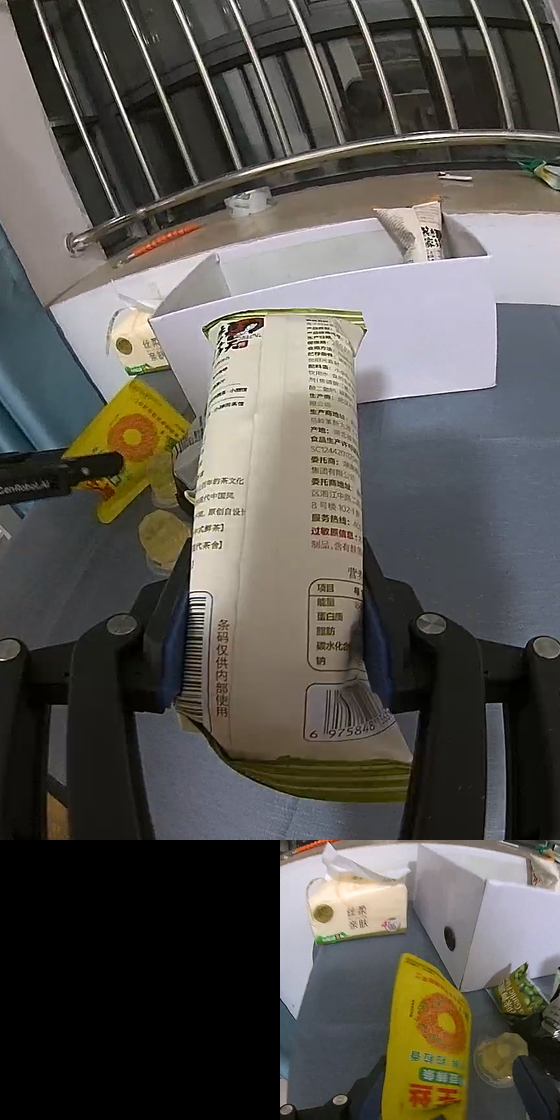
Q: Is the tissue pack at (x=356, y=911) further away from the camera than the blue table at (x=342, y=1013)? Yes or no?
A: yes
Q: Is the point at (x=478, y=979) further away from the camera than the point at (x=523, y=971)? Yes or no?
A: yes
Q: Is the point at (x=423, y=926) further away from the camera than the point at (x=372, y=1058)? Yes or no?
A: yes
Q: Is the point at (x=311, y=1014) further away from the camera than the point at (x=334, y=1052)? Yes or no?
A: yes
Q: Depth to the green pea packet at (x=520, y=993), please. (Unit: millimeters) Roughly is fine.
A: 166mm
